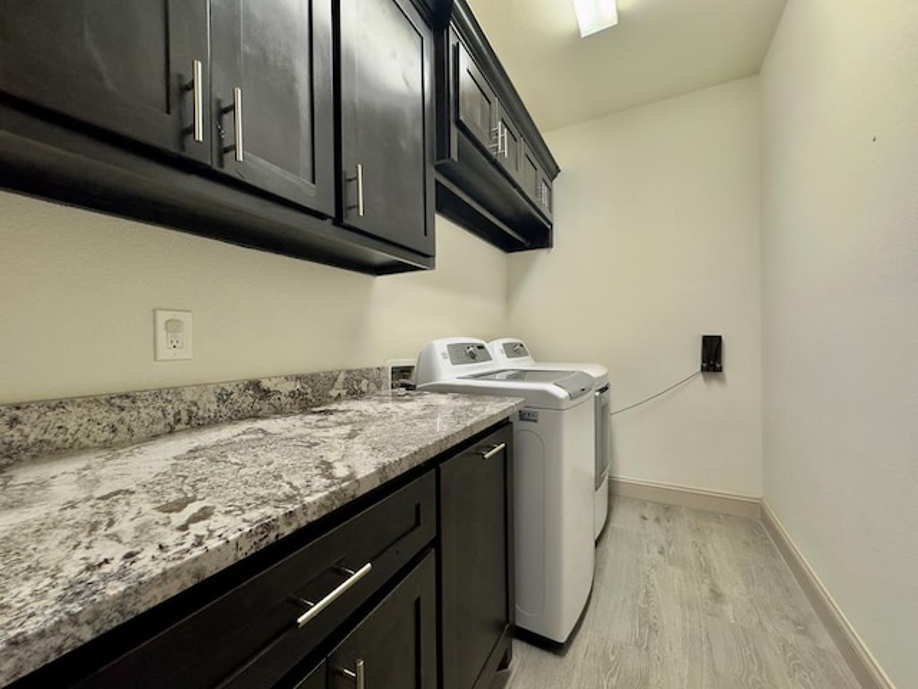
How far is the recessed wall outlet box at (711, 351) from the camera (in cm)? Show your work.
Edge pixels: (711, 334), (711, 372)
True size ≈ 23.9 cm
Size in the image = 372 − 334 = 38 px
Focal length ≈ 390 px
Distance from the camera = focal length × true size / size in the image = 390 × 23.9 / 38 = 245.3 cm
